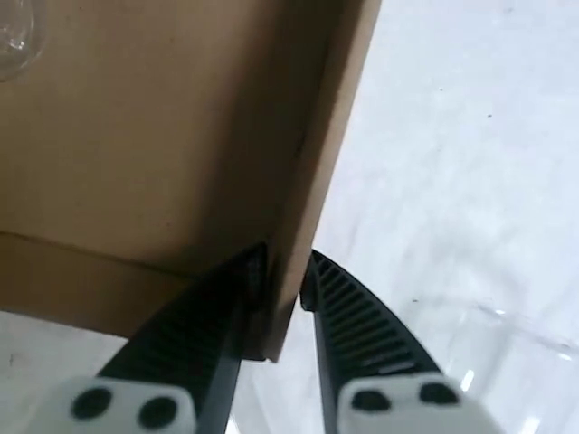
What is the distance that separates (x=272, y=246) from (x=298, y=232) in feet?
0.093

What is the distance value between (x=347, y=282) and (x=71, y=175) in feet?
0.348

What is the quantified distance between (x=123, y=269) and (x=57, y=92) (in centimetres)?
6.6

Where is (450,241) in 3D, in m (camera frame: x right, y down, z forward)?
(0.061, 0.010, 0.163)

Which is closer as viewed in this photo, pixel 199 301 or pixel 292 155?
pixel 199 301

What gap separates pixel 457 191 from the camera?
0.162 metres

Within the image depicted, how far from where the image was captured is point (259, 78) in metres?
0.147

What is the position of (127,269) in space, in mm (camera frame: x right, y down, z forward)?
(-62, 19, 148)

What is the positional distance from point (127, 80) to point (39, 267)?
0.233 feet

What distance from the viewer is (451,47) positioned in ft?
0.519

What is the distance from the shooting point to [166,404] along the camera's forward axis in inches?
2.94

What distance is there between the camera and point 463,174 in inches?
6.39

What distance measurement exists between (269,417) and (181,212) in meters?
0.088

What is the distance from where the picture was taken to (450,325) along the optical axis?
166 millimetres

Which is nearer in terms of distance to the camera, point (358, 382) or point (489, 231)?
point (358, 382)

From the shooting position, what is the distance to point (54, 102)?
14.2 cm

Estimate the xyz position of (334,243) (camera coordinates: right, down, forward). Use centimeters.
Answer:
(1.4, 1.0, 16.1)

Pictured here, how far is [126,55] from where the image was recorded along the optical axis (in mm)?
141

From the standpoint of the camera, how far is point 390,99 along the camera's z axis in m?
0.158

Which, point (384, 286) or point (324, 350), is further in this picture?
point (384, 286)

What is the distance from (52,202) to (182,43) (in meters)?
0.073
